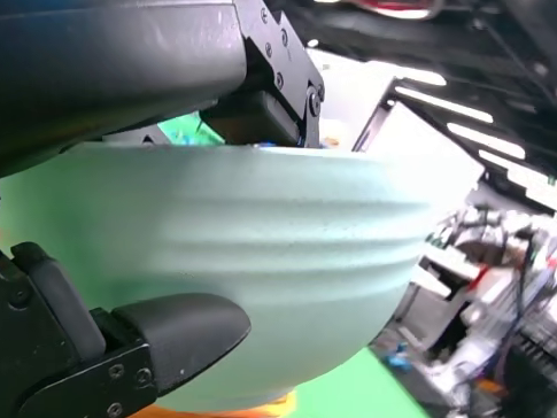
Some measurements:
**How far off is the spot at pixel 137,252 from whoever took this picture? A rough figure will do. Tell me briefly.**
Maybe 0.1 m.

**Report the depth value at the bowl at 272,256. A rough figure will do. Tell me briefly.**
Depth: 0.1 m.

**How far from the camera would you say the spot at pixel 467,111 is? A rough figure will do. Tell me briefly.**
Estimated at 5.5 m.

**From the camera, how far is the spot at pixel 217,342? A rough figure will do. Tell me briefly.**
I'd estimate 0.1 m.

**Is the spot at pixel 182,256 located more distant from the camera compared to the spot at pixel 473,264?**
No

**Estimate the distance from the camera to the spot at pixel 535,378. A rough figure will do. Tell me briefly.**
Somewhere near 2.5 m.

